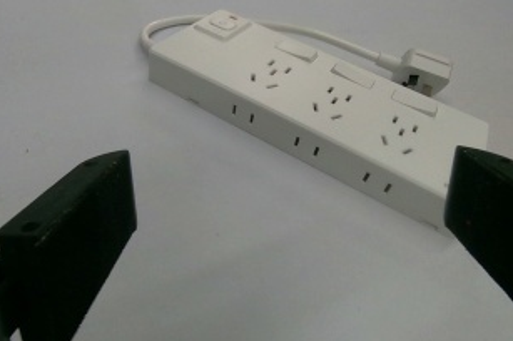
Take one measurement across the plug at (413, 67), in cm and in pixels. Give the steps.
Actual size ≈ 5.2 cm
Edge pixels: (380, 55), (449, 81)
Apparent size = √((449 − 380)² + (81 − 55)²) = 74 px
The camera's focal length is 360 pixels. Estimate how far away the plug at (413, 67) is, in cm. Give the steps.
Distance from the camera = focal length × actual size ÷ apparent size = 360 × 5.2 ÷ 74 = 25.3 cm
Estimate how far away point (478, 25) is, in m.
0.412
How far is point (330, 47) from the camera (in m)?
0.324
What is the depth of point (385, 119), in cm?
22.0
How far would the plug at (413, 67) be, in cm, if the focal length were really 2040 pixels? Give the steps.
Distance from the camera = focal length × actual size ÷ apparent size = 2040 × 5.2 ÷ 74 = 143.4 cm
